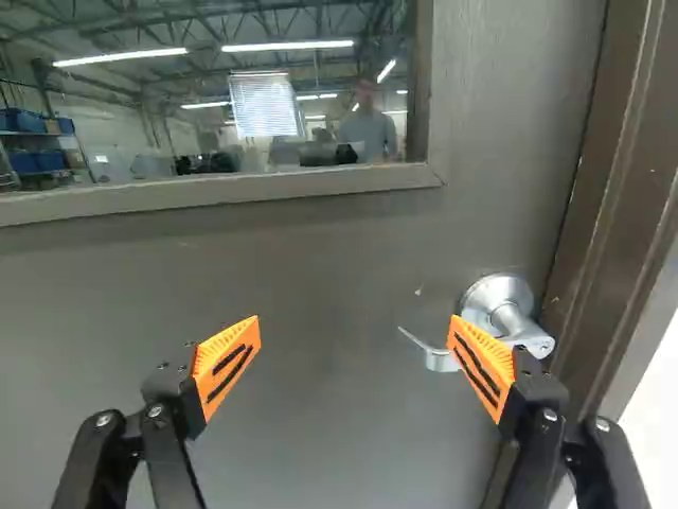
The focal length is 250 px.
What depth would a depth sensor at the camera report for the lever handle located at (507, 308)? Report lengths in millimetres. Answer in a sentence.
The camera is 260 mm from the lever handle located at (507, 308).

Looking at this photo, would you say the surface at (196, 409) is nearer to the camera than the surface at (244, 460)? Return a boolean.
True

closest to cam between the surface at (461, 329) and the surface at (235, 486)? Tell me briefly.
Should be the surface at (461, 329).

